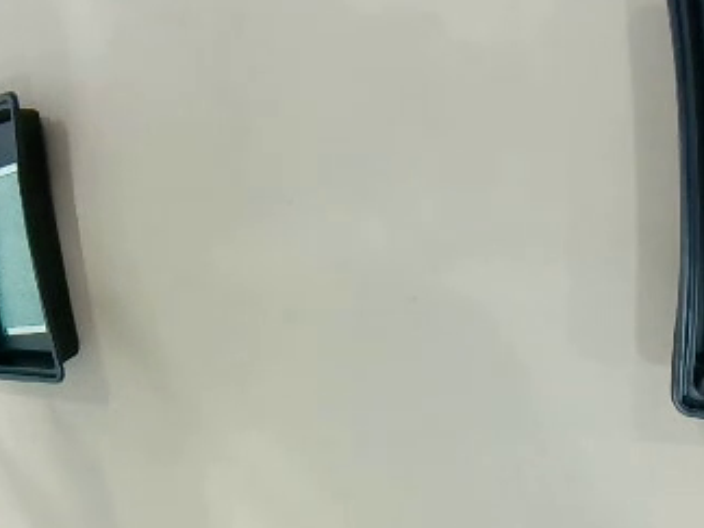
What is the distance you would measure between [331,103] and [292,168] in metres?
0.04

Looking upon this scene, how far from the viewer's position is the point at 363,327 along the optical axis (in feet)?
1.30

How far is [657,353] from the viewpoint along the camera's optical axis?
32.6cm

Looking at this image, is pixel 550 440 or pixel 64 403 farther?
pixel 64 403

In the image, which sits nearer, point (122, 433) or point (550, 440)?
point (550, 440)

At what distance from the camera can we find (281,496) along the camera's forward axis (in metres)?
0.44

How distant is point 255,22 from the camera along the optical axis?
1.291 ft

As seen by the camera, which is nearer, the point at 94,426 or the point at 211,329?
the point at 211,329

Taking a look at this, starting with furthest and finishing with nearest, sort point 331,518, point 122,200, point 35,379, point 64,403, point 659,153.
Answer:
point 64,403 > point 35,379 > point 122,200 > point 331,518 > point 659,153

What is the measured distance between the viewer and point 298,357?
41.8 centimetres

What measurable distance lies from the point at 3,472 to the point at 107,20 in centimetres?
37.5

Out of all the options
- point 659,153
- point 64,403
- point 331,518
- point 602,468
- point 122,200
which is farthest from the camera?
point 64,403

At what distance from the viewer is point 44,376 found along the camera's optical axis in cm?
48.1

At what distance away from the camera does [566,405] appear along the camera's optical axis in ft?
1.15

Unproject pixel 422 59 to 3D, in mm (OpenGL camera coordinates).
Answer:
(32, 96, -355)

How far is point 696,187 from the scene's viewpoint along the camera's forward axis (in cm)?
28.2

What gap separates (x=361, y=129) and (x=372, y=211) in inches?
1.61

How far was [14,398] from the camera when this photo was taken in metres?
0.56

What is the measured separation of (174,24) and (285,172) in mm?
111

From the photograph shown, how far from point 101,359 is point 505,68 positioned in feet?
1.05

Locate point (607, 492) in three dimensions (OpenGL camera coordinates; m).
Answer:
(0.123, -0.108, -0.348)

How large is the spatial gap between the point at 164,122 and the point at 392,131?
14.3cm

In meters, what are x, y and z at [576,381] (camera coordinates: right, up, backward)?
(0.104, -0.053, -0.346)
